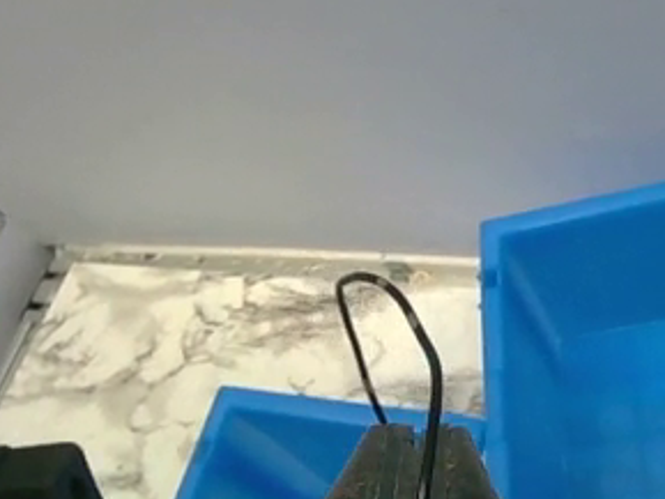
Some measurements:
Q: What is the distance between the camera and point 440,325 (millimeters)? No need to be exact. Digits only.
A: 580
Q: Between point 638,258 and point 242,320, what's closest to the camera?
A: point 638,258
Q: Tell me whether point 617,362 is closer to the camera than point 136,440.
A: Yes.
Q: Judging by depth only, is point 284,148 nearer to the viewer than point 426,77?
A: No.
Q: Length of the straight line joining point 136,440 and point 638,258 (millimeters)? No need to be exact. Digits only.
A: 368
